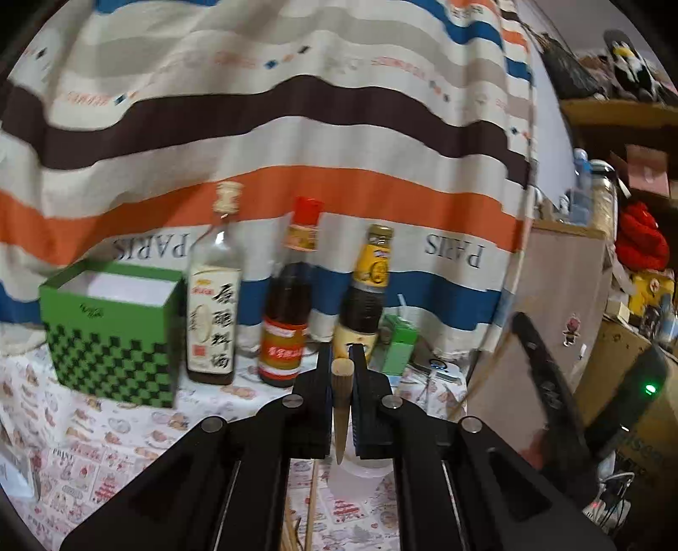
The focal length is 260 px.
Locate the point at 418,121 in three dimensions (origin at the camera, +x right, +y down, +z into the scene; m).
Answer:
(0.119, -0.237, 0.315)

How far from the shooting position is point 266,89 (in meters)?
0.28

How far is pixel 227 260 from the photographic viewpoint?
27.2cm

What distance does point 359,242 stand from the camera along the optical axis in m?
0.35

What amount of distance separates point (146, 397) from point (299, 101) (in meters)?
0.40

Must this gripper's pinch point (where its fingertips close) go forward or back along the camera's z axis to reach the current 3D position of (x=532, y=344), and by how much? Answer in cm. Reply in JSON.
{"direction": "forward", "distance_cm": 3.6}

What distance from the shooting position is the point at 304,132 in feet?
0.95

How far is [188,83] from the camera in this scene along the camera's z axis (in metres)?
0.19

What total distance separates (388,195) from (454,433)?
0.33 meters

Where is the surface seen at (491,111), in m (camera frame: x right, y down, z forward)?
(0.248, -0.275, 0.296)

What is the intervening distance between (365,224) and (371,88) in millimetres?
198

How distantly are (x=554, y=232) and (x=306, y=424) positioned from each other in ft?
1.59

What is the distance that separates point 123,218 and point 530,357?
459mm

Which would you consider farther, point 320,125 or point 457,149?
point 457,149

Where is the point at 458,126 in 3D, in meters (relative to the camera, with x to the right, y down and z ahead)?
(0.213, -0.275, 0.360)

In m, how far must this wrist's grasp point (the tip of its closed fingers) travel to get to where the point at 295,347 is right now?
0.21

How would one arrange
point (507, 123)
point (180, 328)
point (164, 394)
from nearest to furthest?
point (164, 394) < point (180, 328) < point (507, 123)

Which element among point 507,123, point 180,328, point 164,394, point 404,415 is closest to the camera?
point 404,415

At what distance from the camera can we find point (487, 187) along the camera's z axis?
32.3 cm

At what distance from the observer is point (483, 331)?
1.417 feet

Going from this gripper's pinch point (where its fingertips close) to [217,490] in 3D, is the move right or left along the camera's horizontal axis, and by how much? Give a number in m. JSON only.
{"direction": "left", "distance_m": 0.031}

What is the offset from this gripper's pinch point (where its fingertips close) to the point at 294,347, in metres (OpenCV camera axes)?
(-0.056, 0.049, 0.200)

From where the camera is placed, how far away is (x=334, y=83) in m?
0.29

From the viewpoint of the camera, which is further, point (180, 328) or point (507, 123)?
point (507, 123)

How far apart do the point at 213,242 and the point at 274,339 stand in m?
0.14

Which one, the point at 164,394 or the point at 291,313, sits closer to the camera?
the point at 164,394

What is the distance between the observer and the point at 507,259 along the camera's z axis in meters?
0.41
